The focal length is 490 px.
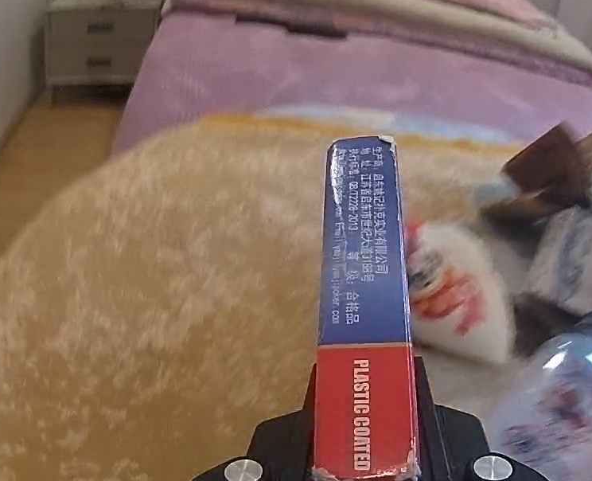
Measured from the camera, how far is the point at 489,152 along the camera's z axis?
41.2cm

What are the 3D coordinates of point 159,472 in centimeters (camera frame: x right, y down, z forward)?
(-5.4, 8.6, 16.6)

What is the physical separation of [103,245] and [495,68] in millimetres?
1575

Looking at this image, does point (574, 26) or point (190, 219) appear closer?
point (190, 219)

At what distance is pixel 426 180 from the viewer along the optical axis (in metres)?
0.343

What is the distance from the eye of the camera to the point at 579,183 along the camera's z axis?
0.839 feet

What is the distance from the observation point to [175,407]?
7.45 inches

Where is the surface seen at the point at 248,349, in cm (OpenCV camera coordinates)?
(-2.2, 4.8, 21.6)

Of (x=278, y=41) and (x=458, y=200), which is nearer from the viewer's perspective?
(x=458, y=200)

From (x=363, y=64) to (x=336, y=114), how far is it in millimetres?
861

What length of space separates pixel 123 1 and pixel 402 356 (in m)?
2.040

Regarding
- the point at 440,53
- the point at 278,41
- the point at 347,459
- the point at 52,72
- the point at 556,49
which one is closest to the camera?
the point at 347,459

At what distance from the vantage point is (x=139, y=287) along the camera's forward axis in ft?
0.754

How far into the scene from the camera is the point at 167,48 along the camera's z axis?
1082 mm

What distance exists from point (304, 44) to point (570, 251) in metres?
1.156

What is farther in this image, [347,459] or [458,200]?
[458,200]

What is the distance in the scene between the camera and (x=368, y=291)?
92 millimetres

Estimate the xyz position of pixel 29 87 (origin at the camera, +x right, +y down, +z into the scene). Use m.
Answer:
(-1.148, -0.639, 1.780)

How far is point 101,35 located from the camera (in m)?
1.752

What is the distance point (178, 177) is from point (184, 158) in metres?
0.023

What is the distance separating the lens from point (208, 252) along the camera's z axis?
25.4 centimetres

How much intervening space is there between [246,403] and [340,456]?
128 millimetres

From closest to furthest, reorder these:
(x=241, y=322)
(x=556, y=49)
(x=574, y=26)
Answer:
(x=241, y=322)
(x=556, y=49)
(x=574, y=26)
